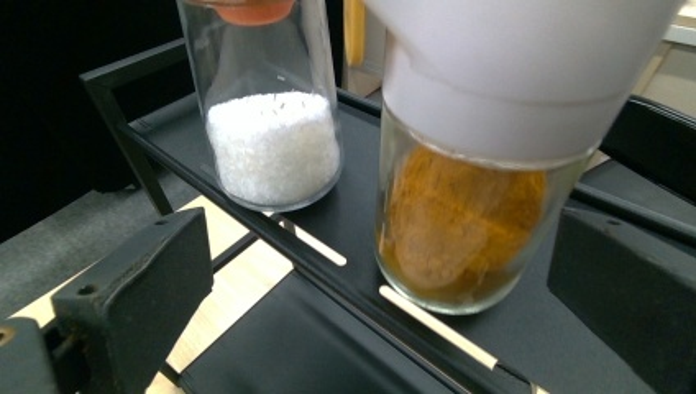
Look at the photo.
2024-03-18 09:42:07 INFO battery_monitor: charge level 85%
Question: Does the spot at pixel (535, 339) appear deeper in the image than the spot at pixel (614, 339)?
Answer: Yes

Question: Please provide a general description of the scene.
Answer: Two glass containers, one holding white grains and the other an orange-brown powder, stand on a black shelf with a raised rail. The dark jaws of a gripper are visible on either side, and a light wooden surface can be seen below the shelf.

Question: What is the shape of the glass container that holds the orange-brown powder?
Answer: The glass container is cylindrical.

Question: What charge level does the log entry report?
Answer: 85%

Question: how far away is the spot at pixel (107, 196) from the camera in this shot
Answer: 138.9 centimetres

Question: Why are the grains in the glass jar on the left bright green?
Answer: The grains in the jar on the left are white, not green.

Question: Estimate the camera's range to the white-grain jar at (274, 148).
Answer: 16.4 centimetres

